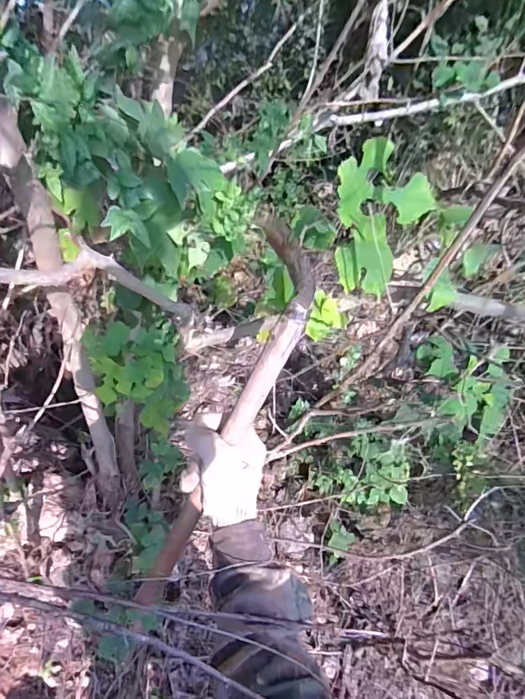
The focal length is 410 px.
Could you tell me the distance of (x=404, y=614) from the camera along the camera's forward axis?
4.007 feet

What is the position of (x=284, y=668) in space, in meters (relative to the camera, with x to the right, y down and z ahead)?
(0.021, 0.306, 0.345)

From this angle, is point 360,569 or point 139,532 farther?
point 360,569

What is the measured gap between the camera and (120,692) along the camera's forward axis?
0.92m

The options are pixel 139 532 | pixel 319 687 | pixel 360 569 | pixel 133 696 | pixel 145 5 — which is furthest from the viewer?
pixel 360 569

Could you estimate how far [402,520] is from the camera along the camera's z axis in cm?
125.7

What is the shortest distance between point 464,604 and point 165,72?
160.8 cm

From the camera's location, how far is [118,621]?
99.9cm

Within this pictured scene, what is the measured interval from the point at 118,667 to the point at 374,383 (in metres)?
1.12

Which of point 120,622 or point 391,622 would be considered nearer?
point 120,622

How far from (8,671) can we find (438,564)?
1.31 meters

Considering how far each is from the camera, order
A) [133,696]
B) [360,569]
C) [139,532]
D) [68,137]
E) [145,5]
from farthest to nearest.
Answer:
[360,569], [133,696], [139,532], [145,5], [68,137]

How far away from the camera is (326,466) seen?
1448 millimetres

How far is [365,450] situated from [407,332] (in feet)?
1.21

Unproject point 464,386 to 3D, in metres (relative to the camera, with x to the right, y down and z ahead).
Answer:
(0.485, 0.112, 1.042)

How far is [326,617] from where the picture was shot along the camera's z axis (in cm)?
116.2

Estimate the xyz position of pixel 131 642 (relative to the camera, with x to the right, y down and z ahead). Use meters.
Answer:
(-0.360, 0.814, 0.982)

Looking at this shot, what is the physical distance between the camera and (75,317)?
0.71 m

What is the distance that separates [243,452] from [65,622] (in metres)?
0.98

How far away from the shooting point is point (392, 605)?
1256 millimetres

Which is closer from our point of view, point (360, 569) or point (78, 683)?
point (78, 683)

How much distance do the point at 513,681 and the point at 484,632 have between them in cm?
15.7

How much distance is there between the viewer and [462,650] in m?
1.16
